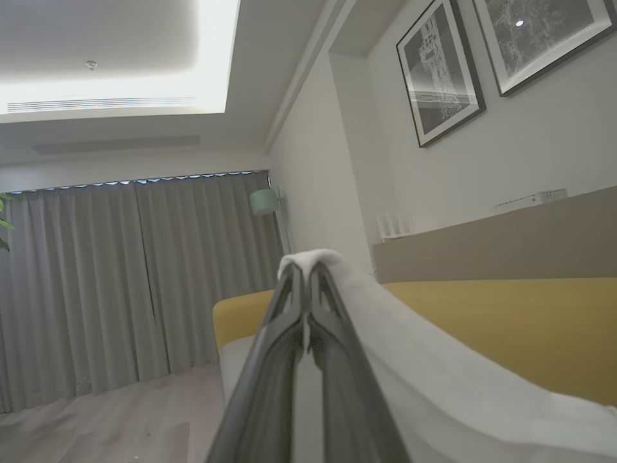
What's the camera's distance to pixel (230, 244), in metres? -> 3.643
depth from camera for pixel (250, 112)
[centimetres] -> 311.4
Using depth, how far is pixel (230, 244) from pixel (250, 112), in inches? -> 57.3
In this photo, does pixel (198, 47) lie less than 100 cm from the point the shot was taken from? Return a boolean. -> false
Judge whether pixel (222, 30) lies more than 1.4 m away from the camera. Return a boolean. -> true
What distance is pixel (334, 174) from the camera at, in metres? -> 2.231
